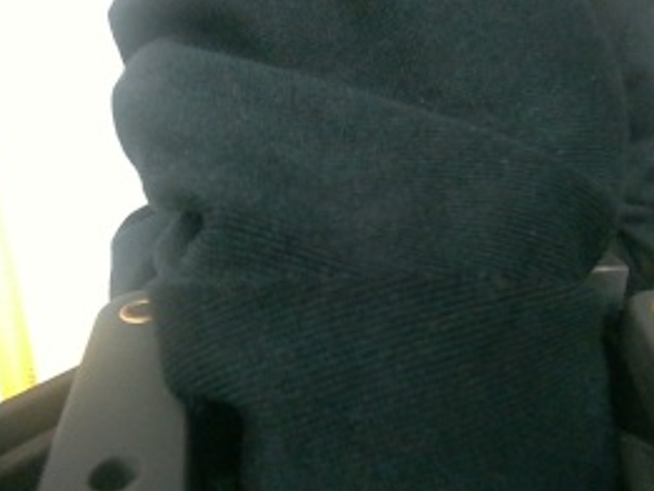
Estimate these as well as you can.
- What's nearer the camera in this picture, the surface at 447,266 or the surface at 28,254?
- The surface at 447,266
- please estimate depth for the surface at 502,6
I need it in meters.
- 0.082 meters
- Distance between the surface at 36,454 and the surface at 617,414 please
I need it in meters.
- 0.079 meters
- Give the depth of the surface at 119,339 relative to the camera. I need it in meters.
- 0.078 meters
